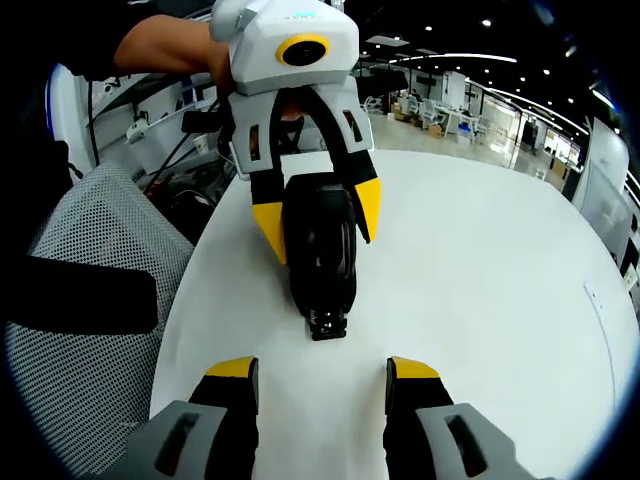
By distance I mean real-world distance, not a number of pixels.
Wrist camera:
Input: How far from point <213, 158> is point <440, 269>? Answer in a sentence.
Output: In the real scene, point <440, 269> and point <213, 158> are separated by 46.1 inches, point to point.
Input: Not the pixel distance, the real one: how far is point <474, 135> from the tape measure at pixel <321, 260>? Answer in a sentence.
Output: The distance from point <474, 135> to the tape measure at pixel <321, 260> is 204.8 inches.
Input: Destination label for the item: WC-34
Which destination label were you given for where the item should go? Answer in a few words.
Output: WC-34
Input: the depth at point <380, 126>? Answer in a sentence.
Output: In camera coordinates, point <380, 126> has a depth of 136.6 inches.
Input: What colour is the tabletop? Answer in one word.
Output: White
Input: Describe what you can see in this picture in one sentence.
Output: A second gripper with yellow-tipped fingers, next to a person's arm, holds a black object over a white table, with a mesh chair on the left and an office in the background.
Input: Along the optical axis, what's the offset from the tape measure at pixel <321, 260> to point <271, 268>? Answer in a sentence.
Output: From the viewpoint, point <271, 268> is farther than the tape measure at pixel <321, 260> by approximately 2.6 inches.
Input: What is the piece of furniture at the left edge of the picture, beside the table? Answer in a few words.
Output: A grey mesh chair
